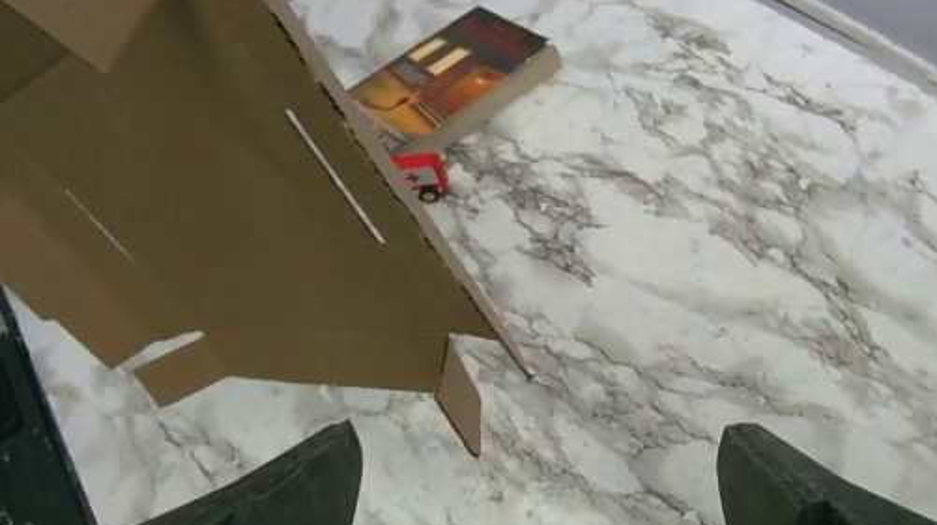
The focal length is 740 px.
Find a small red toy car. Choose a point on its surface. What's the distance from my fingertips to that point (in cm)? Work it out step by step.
Where the fingertips would meet: at (538, 435), depth: about 14.9 cm
Small red toy car: at (425, 172), depth: about 59.8 cm
Forward = object depth - fingertip depth = 59.8 - 14.9 = 44.9 cm
Right of the fingertips: about -11.2 cm
Down from the fingertips: about -15.8 cm
Total distance = sqrt(forward^2 + right^2 + down^2) = sqrt(44.9^2 + (-11.2)^2 + (-15.8)^2) = 48.9 cm
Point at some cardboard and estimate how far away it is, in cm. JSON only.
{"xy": [204, 187], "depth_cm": 26.5}
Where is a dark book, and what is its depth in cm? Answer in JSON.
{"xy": [475, 66], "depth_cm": 67.4}
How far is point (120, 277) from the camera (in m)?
0.358
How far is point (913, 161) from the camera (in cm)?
56.5
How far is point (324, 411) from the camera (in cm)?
52.5
